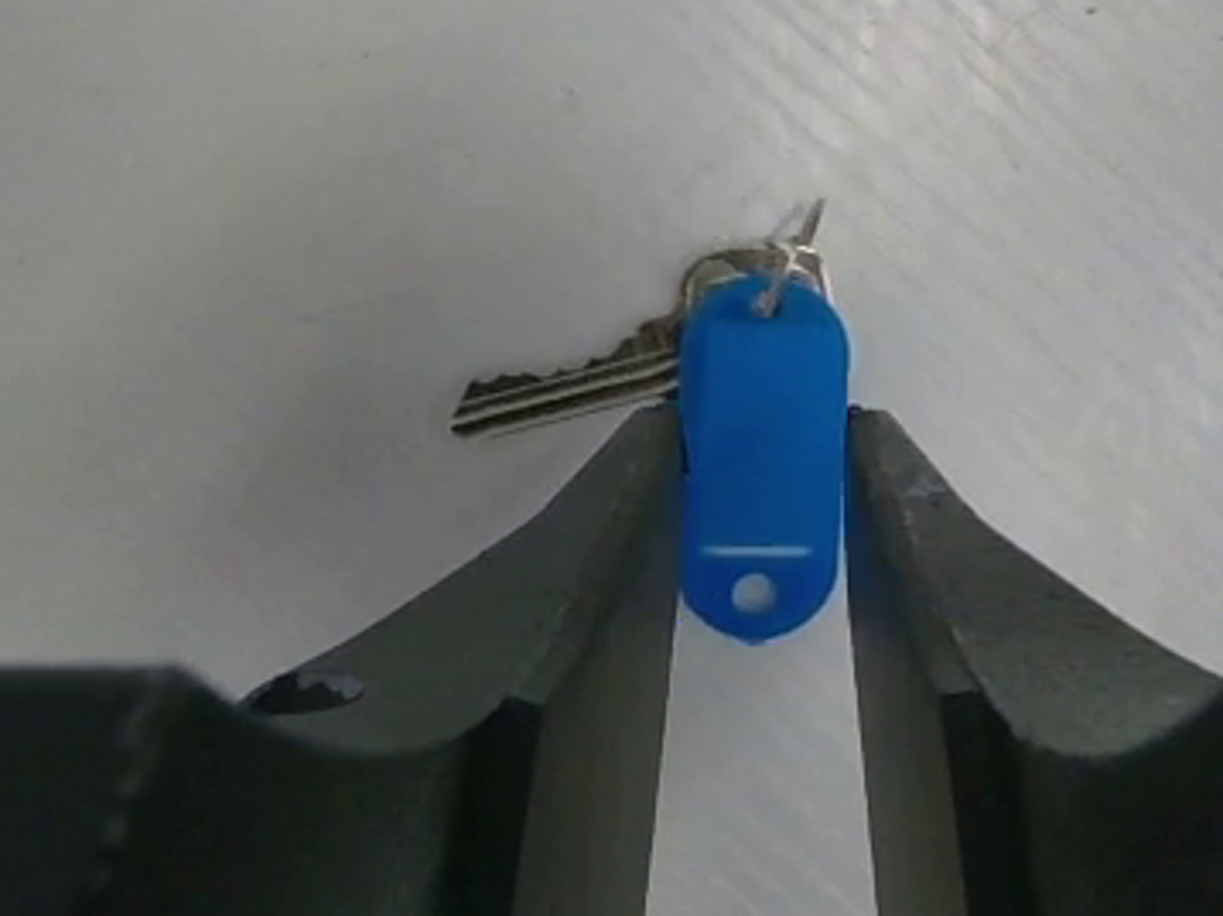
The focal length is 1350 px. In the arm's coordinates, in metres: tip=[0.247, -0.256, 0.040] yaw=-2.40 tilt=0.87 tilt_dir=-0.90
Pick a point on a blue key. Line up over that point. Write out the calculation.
Blue key: at (760, 391)
Spot straight below the gripper: (752, 431)
Gap right in the image ≈ 0.001 m
Gap up in the image ≈ 0.004 m
Image right, in the arm's axes = (cos(yaw), sin(yaw)) = (cos(-2.40), sin(-2.40)) = (-0.737, -0.675)
Image up, in the arm's axes = (-sin(yaw), cos(yaw)) = (0.675, -0.737)
Move = gap right * image right + gap up * image up = 0.001 * (-0.737, -0.675) + 0.004 * (0.675, -0.737) = (0.002, -0.004) m
New position = tip + move = (0.247, -0.256) + (0.002, -0.004) = (0.249, -0.260) m
Distance to move = sqrt(0.002^2 + (-0.004)^2) = 0.004 m
Already lined up (within 0.02 m)? 0.004 < 0.02, so yes
